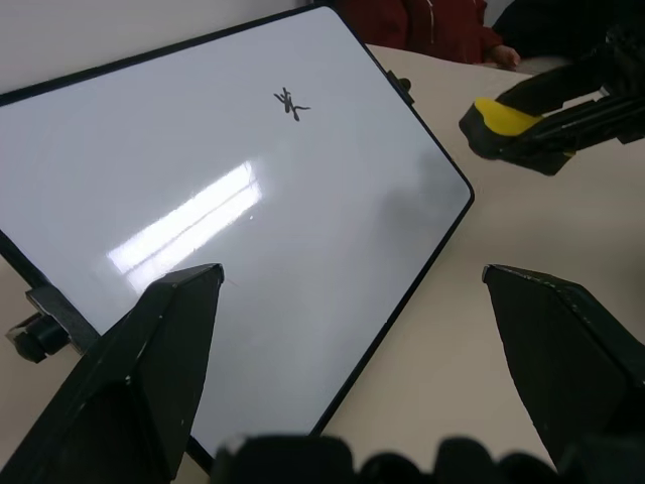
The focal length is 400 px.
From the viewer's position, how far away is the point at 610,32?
0.226 metres

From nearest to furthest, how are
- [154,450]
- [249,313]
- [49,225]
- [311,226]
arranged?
1. [154,450]
2. [49,225]
3. [249,313]
4. [311,226]

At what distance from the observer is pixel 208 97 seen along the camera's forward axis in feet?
0.708

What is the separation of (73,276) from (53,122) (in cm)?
6.9

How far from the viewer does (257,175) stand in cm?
21.5

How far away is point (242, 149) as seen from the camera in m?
0.216

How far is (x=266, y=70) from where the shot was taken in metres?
0.246

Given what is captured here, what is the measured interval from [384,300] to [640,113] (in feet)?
0.541

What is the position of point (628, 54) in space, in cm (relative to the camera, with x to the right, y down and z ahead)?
(15.9, -9.9, 20.3)

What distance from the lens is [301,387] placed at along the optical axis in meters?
0.187

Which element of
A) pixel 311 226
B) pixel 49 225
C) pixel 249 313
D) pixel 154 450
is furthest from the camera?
pixel 311 226

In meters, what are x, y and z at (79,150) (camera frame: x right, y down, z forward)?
(-0.105, -0.041, 0.170)

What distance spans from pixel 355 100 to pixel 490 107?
94 mm

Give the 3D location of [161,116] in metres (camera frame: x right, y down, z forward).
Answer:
(-0.080, -0.064, 0.197)

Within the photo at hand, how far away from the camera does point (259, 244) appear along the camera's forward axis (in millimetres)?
202

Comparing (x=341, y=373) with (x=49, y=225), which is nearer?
(x=49, y=225)

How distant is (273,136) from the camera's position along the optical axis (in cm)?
23.1

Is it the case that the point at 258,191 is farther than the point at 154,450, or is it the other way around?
the point at 258,191

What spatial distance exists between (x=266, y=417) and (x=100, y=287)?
8.8 cm

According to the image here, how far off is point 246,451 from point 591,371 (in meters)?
0.057

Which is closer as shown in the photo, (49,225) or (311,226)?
(49,225)

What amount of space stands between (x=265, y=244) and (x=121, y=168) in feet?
0.245

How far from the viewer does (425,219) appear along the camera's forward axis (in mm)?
278
